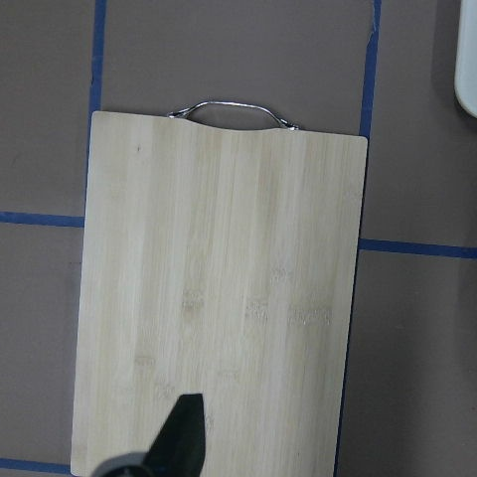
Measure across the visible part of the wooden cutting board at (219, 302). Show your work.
True size ≈ 23.9 cm
Edge pixels: (81, 293), (349, 311)
Apparent size = sqrt((349 - 81)^2 + (311 - 293)^2) = 269 px
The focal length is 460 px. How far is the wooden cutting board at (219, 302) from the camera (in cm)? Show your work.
Depth = focal length * true size / apparent size = 460 * 23.9 / 269 = 40.9 cm
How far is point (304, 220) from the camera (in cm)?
40.5
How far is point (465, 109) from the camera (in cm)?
40.1
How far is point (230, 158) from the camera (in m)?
0.40
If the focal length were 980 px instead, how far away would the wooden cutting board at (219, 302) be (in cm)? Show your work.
Depth = focal length * true size / apparent size = 980 * 23.9 / 269 = 87.1 cm
